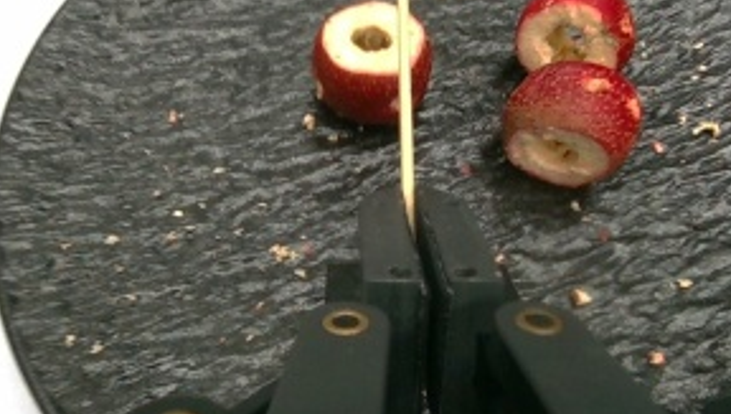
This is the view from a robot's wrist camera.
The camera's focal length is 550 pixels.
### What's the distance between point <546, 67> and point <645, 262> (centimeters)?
approx. 5.2 centimeters

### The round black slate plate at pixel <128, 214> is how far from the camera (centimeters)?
approx. 12.3 centimeters

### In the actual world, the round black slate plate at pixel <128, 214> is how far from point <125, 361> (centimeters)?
approx. 3.4 centimeters

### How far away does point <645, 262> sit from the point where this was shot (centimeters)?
approx. 13.2 centimeters

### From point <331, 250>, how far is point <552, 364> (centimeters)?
approx. 7.3 centimeters

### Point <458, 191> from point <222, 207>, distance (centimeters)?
approx. 5.8 centimeters

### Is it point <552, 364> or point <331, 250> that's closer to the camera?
point <552, 364>

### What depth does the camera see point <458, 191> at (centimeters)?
approx. 14.0 centimeters

